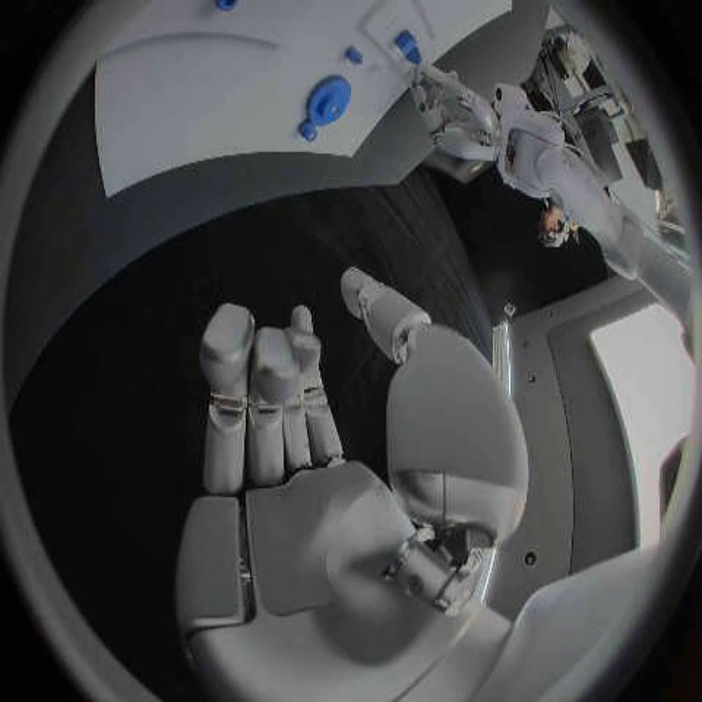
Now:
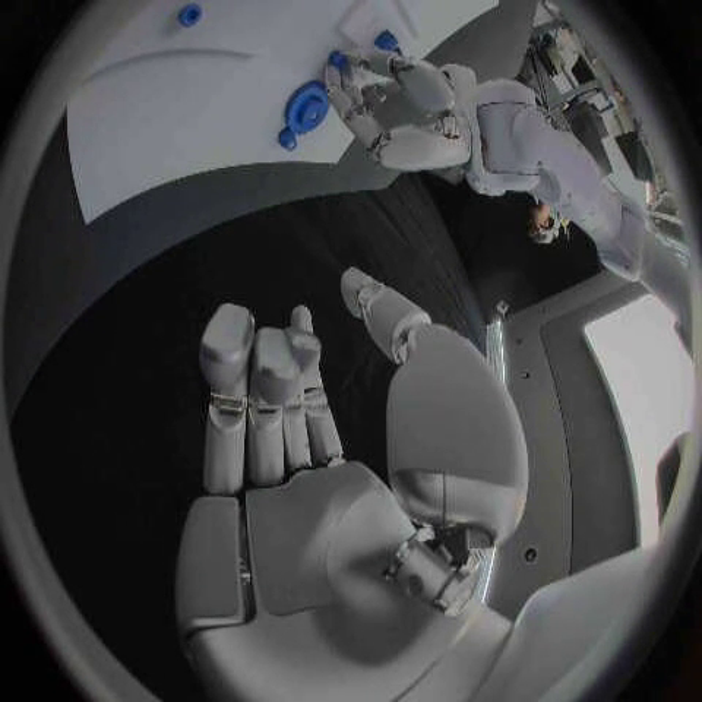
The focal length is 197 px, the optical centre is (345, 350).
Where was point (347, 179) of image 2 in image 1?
[361, 173]
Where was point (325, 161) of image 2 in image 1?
[342, 154]
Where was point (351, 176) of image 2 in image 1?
[365, 170]
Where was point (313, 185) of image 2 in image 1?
[328, 177]
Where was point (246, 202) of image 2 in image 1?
[263, 190]
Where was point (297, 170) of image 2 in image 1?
[314, 161]
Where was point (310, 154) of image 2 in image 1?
[328, 146]
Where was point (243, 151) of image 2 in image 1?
[264, 138]
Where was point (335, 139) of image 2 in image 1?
[353, 133]
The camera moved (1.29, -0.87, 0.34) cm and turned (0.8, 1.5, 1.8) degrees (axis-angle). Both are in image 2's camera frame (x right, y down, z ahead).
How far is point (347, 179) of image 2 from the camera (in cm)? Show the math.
In image 1: (361, 173)
Lens distortion: too large to triangulate
Estimated depth ≈ 42.2 cm
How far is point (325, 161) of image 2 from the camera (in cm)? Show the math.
In image 1: (342, 154)
Lens distortion: small
Without the rotation = (342, 154) rotated by (-0.8, -1.5, -1.8) degrees = (331, 159)
Disparity in x = 331 - 325 = 6 px, too small to triangulate
Estimated depth ≈ 29.5 cm
